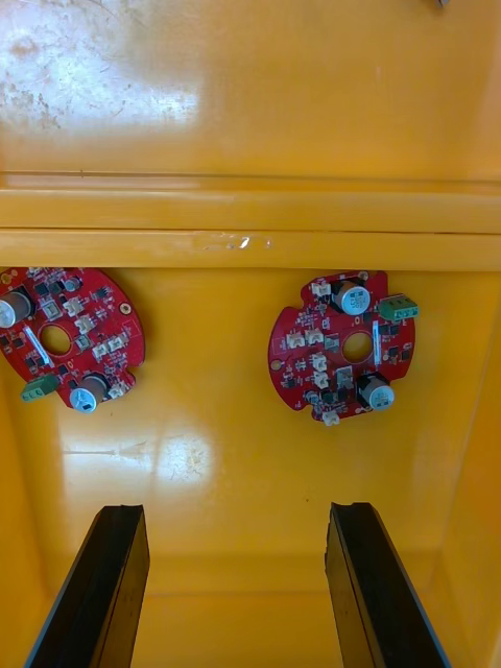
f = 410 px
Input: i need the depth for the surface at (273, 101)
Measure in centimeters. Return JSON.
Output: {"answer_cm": 20.3}
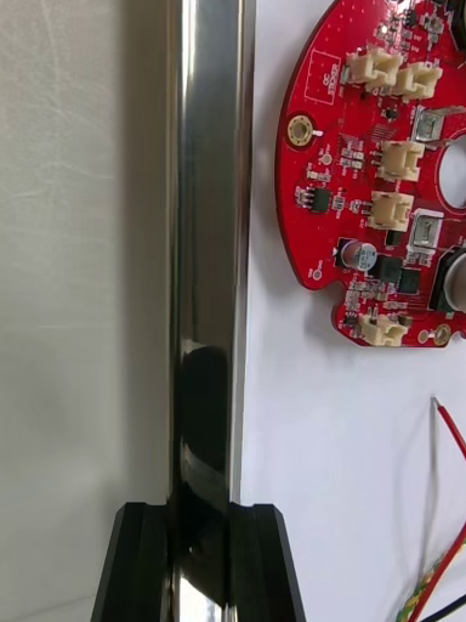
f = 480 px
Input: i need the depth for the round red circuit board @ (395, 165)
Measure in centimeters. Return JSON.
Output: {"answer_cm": 12.1}
